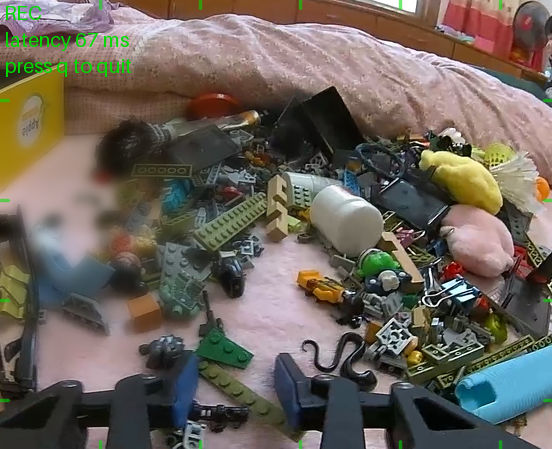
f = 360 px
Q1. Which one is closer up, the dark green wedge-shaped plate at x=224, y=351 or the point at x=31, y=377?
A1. point at x=31, y=377

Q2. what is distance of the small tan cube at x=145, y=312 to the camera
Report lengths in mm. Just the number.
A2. 160

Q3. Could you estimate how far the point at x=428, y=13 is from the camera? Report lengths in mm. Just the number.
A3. 2389

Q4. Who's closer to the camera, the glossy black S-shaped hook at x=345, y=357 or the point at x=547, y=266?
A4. glossy black S-shaped hook at x=345, y=357

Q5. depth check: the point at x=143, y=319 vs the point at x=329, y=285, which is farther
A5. point at x=329, y=285

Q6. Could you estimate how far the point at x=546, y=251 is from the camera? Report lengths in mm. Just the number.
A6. 305

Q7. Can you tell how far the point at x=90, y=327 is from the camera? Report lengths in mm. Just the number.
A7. 158

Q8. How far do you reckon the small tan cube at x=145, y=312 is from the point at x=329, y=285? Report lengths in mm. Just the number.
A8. 103

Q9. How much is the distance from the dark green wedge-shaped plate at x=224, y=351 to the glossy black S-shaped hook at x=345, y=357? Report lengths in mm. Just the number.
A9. 62

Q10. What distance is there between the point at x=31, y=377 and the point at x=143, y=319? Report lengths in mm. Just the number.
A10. 61

